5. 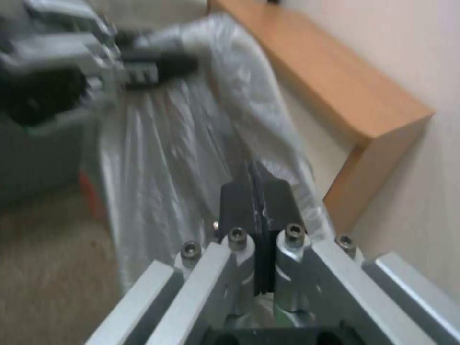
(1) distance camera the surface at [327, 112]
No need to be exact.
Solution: Approximately 0.32 m.
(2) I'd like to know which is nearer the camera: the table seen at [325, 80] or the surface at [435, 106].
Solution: The table seen at [325, 80].
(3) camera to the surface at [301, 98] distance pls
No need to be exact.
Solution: Approximately 0.36 m.
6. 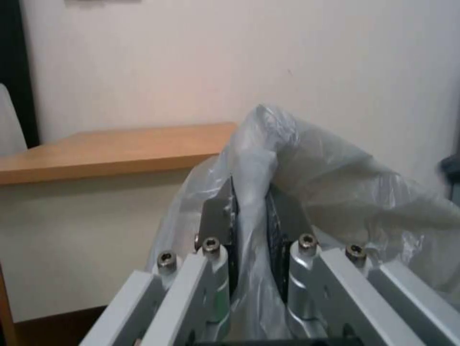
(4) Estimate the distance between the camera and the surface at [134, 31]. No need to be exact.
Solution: Approximately 0.57 m.
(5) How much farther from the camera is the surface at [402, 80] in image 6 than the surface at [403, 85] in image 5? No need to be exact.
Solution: 0.25 m.
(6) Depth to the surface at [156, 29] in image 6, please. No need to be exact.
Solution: Approximately 0.58 m.
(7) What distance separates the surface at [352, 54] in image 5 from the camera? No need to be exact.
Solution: Approximately 0.57 m.
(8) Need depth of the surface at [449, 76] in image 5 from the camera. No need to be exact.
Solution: Approximately 0.47 m.
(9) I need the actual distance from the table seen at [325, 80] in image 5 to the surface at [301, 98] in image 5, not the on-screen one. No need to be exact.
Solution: Approximately 0.04 m.
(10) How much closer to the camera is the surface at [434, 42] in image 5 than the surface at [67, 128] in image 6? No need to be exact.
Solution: 0.11 m.
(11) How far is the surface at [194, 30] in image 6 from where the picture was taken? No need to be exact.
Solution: Approximately 0.60 m.
